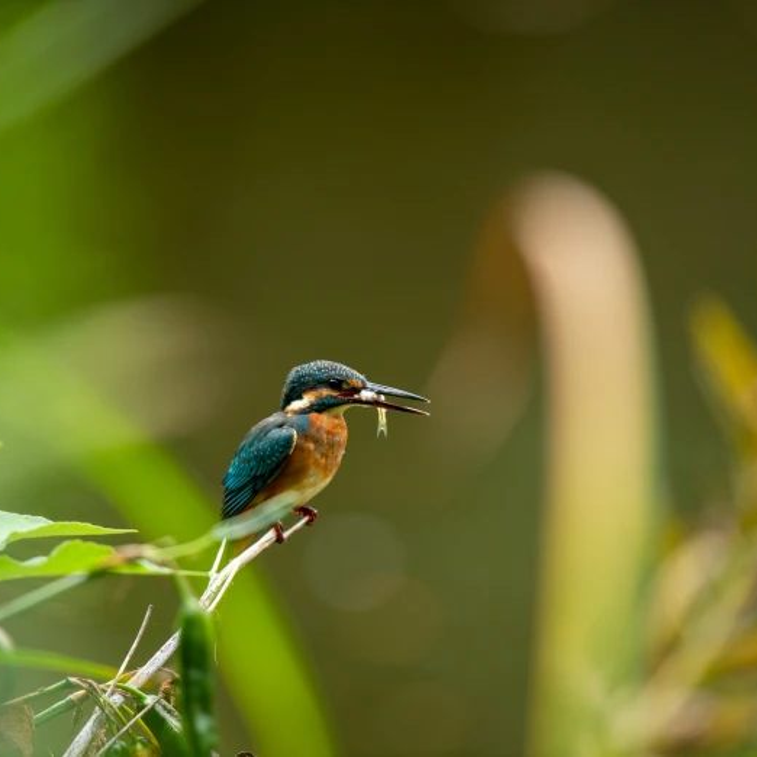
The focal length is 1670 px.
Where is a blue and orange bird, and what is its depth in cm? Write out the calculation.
Location: (302, 441)
Edges: (225, 518), (363, 376)
Size in the image = √((363 − 225)² + (518 − 376)²) = 198 px
True size ≈ 11.0 cm
Distance = focal length × true size ÷ size in the image = 1670 × 11.0 ÷ 198 = 92.8 cm
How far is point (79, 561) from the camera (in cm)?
63.0
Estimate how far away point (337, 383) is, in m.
0.921
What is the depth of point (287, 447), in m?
0.923
